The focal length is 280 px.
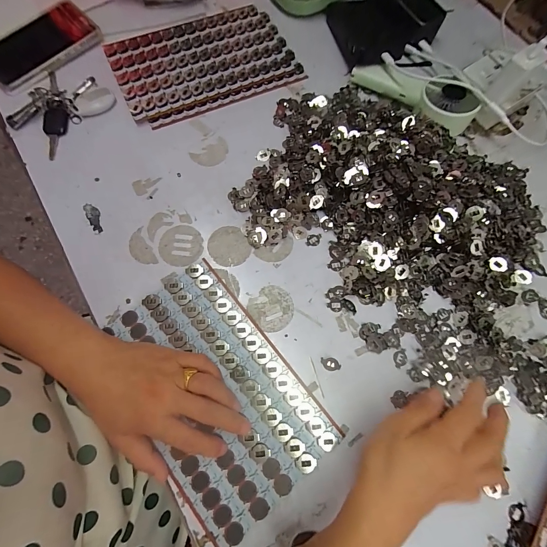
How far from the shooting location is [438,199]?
0.341m

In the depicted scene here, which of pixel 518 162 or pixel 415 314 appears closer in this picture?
pixel 415 314

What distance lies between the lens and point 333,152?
36.5 centimetres

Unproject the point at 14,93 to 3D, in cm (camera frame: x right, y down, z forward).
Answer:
(-37.2, -25.8, 40.9)

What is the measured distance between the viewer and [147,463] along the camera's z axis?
0.877 feet

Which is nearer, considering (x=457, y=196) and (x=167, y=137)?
(x=457, y=196)

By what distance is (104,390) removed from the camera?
257mm

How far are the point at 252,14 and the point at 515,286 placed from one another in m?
0.552

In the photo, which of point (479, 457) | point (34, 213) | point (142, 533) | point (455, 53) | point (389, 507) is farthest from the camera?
point (34, 213)

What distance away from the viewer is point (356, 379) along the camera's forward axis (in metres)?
0.318

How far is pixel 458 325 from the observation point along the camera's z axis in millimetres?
339

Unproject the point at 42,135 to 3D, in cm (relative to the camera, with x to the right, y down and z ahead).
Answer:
(-31.5, -18.8, 38.8)

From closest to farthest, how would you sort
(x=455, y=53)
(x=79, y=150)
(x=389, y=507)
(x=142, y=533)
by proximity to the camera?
1. (x=389, y=507)
2. (x=142, y=533)
3. (x=79, y=150)
4. (x=455, y=53)

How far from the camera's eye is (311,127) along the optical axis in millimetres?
396

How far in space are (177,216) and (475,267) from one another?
374 millimetres

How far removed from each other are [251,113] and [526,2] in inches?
21.11

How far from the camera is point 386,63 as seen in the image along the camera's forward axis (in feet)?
1.297

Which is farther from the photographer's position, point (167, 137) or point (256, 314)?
point (167, 137)

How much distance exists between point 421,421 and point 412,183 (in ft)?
0.857

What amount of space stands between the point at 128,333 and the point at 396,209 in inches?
13.61

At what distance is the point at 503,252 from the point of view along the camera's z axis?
34.4 centimetres

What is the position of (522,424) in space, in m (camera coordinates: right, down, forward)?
(0.273, 0.165, 0.311)

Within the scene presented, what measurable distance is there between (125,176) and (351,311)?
34.0 centimetres
